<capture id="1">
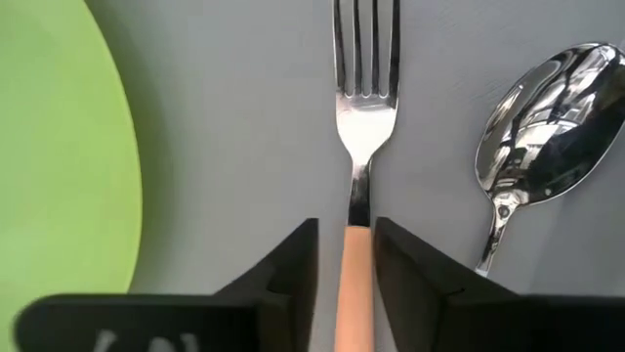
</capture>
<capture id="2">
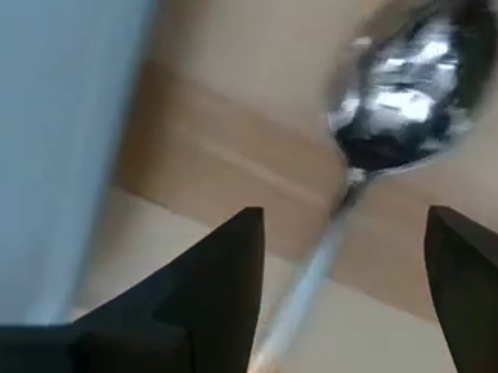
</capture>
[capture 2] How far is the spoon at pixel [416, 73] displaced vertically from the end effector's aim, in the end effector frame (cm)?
up by 2.9 cm

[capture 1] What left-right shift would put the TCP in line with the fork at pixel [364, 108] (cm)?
right by 1.0 cm

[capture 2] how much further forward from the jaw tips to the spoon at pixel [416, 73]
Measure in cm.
2.6 cm

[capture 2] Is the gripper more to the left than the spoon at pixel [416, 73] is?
yes

